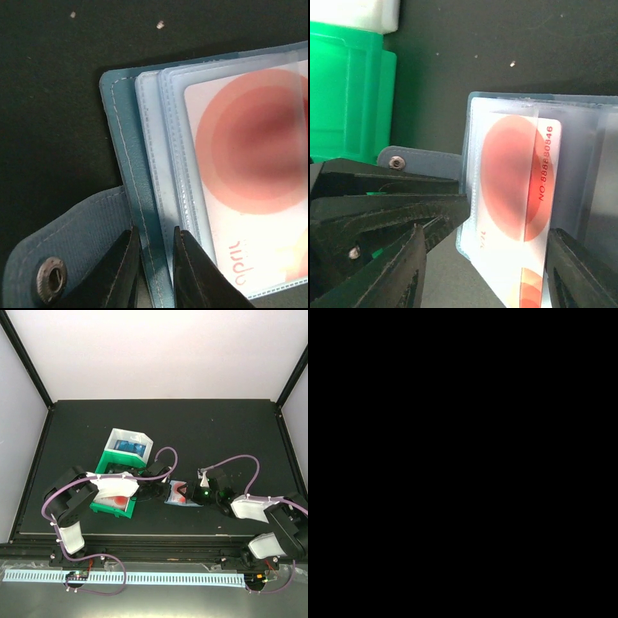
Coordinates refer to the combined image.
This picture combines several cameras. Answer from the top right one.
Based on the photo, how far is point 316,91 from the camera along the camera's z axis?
0.336m

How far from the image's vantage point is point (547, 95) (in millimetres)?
112

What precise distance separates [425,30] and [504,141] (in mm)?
137

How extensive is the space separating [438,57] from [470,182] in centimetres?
10.1

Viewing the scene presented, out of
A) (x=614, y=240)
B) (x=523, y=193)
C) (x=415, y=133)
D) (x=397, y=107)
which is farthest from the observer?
(x=397, y=107)

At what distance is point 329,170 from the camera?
14.0 cm

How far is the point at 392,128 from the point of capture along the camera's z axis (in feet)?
0.853

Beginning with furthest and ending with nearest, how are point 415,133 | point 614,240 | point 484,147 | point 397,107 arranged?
point 397,107 → point 415,133 → point 484,147 → point 614,240

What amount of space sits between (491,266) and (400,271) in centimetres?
6.8

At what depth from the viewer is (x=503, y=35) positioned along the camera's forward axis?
134 millimetres

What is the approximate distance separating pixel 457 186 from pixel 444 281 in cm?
8.2

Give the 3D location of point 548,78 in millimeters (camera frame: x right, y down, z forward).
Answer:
(38, -35, 112)

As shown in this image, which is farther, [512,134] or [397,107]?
[397,107]

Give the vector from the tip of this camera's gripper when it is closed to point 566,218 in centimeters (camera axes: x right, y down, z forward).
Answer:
(3.2, -0.8, 0.2)

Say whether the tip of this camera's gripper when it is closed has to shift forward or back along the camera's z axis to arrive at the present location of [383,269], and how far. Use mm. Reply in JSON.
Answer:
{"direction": "back", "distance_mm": 32}

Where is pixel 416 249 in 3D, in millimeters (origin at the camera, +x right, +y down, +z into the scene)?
(-16, 32, 85)

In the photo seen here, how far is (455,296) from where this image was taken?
17.7 centimetres

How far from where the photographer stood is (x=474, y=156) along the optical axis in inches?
5.37

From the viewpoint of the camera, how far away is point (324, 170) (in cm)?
14.0

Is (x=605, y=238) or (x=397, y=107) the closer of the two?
(x=605, y=238)

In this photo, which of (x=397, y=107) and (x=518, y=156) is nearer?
(x=518, y=156)

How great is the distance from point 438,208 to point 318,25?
0.182 meters

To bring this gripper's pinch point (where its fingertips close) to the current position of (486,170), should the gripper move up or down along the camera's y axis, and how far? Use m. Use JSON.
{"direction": "up", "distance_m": 0.025}

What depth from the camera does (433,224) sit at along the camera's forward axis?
0.140 meters

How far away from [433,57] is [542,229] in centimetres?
15.0

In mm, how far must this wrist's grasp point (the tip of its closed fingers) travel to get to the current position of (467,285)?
90

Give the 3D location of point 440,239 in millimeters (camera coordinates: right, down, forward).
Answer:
(-13, 48, 144)
